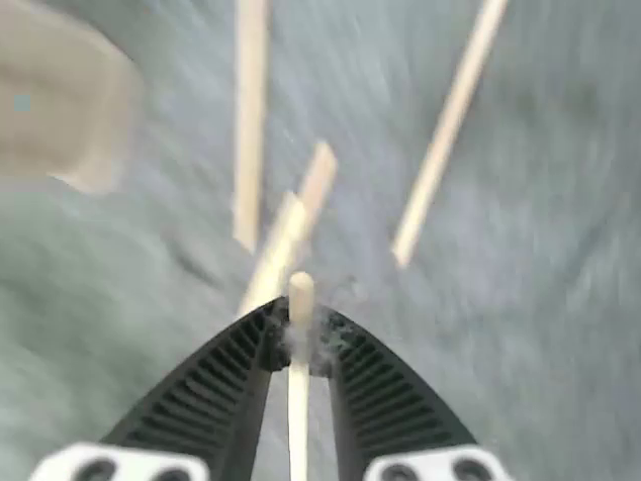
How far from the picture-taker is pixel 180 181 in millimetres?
259

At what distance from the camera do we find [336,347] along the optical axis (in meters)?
0.11

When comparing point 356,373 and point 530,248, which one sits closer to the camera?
point 356,373

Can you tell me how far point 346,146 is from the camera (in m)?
0.24

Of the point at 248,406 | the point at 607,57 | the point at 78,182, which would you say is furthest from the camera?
the point at 78,182

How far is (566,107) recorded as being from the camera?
22.1 centimetres

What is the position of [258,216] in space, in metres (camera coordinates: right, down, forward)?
(-0.034, -0.013, 0.251)

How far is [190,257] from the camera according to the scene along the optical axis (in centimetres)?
26.3

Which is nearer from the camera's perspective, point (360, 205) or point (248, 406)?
point (248, 406)

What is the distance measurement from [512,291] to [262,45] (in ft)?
0.60

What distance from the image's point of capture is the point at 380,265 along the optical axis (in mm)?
245

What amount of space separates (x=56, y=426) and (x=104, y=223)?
138mm

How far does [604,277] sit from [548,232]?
3.4 cm

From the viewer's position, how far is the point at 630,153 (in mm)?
219

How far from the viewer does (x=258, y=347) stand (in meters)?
0.11

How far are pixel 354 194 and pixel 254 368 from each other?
15.6 cm

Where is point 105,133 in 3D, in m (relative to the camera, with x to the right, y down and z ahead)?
(-0.125, -0.062, 0.266)

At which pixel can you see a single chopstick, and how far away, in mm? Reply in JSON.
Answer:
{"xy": [252, 119], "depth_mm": 246}
